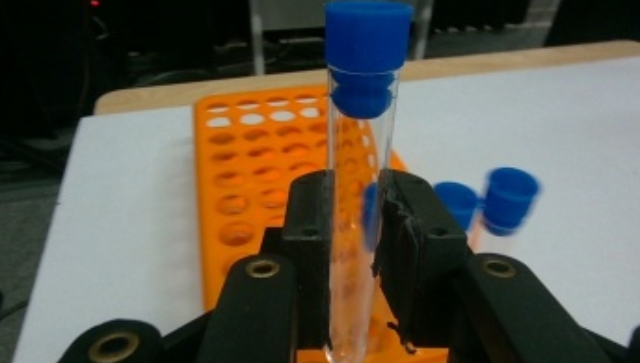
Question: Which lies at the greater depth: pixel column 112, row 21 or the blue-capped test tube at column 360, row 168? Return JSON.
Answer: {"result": "pixel column 112, row 21"}

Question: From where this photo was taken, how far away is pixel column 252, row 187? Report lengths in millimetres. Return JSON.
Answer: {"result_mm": 233}

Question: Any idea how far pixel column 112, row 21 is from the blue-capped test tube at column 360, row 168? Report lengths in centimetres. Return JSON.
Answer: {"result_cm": 204.6}

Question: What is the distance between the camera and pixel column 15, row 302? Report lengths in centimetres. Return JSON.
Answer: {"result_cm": 93.3}

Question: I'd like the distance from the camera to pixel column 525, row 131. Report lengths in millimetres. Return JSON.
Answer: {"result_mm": 384}

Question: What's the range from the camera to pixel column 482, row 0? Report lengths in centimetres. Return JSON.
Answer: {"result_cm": 233.6}

